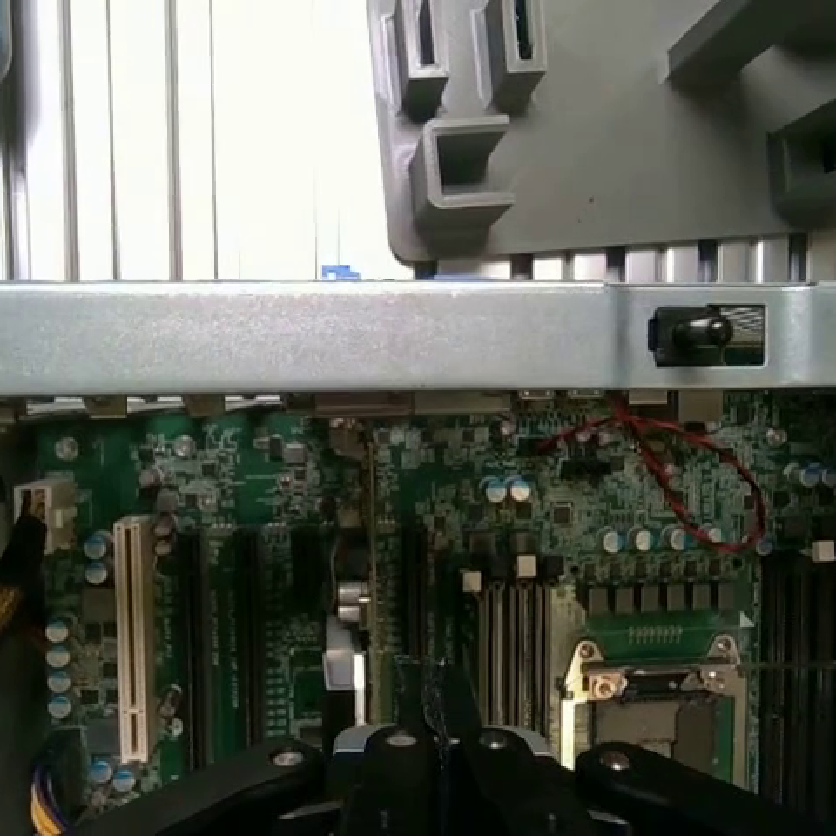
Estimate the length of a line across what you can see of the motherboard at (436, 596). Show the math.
Actual span ≈ 27.5 cm
Edge pixels: (47, 613), (766, 583)
Span in pixels = √((766 - 47)² + (613 - 583)²) = 720 px
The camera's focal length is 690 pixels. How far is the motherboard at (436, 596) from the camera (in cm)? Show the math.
Depth = focal length · actual span / span in pixels = 690 · 27.5 / 720 = 26.4 cm
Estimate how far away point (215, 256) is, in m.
0.266
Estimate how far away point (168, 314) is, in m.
0.100
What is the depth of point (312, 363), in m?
0.102
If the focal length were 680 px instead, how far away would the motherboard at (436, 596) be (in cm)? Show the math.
Depth = focal length · actual span / span in pixels = 680 · 27.5 / 720 = 26.0 cm
